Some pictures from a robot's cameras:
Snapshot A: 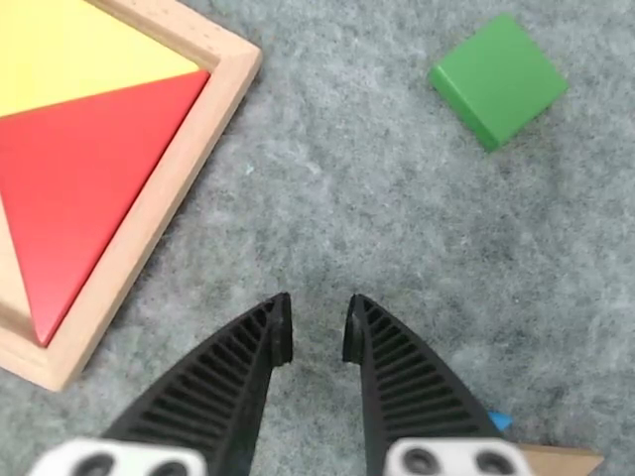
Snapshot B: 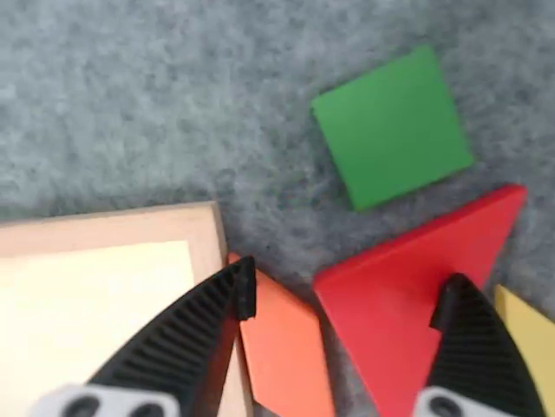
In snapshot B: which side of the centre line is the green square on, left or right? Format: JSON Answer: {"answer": "right"}
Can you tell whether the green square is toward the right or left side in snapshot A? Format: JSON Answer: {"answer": "right"}
